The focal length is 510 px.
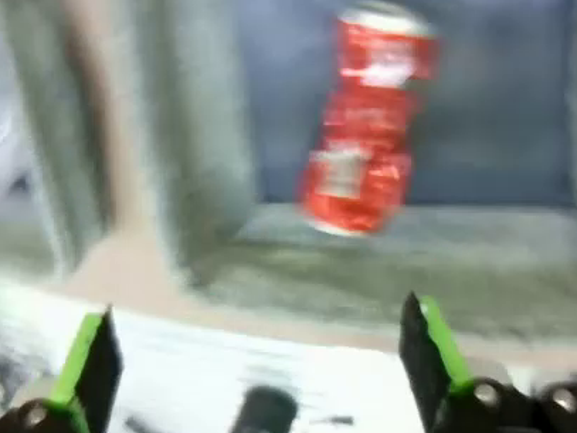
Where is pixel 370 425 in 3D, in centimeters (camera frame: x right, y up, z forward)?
(9.3, -23.0, 54.1)

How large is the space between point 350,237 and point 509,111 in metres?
0.129

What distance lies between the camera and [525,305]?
28.0 centimetres

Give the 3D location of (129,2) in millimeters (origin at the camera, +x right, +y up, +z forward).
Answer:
(-79, 108, 239)

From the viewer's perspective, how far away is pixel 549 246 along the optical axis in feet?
1.009

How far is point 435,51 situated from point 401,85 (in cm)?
4.6

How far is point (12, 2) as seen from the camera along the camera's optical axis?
0.260m

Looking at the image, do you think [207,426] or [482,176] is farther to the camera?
[207,426]

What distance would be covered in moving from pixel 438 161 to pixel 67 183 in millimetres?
242

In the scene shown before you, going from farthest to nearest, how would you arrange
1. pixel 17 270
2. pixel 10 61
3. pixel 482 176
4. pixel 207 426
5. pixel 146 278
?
pixel 207 426
pixel 146 278
pixel 17 270
pixel 482 176
pixel 10 61

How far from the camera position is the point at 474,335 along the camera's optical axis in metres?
0.267

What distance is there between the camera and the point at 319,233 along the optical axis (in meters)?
0.344

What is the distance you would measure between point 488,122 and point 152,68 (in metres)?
0.196

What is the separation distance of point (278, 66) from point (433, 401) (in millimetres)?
231

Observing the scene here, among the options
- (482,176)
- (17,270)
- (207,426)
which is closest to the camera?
(482,176)

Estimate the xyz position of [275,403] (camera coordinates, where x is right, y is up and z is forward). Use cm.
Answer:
(-1.4, -24.8, 66.2)

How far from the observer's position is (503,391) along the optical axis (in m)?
0.099

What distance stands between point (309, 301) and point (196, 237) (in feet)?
0.286

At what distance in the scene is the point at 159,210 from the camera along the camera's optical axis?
28.8cm

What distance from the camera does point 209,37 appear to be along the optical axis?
0.972 feet

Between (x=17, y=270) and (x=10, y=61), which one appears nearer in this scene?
(x=10, y=61)

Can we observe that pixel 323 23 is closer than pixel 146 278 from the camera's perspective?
Yes

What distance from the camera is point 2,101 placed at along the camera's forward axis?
31.9 cm
